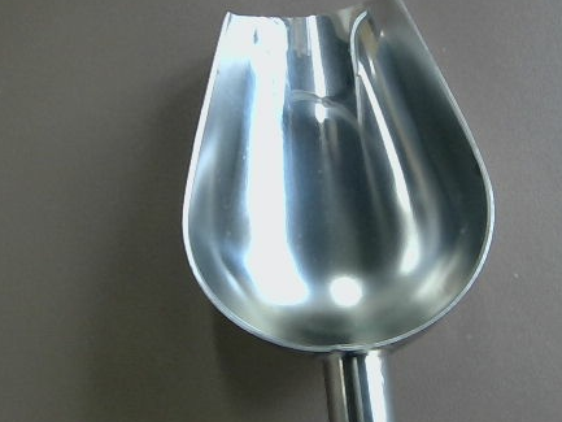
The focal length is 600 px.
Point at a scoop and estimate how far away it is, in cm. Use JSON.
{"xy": [371, 266], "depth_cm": 20.2}
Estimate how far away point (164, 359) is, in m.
0.218
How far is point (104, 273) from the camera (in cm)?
22.9
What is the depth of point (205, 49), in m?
0.257
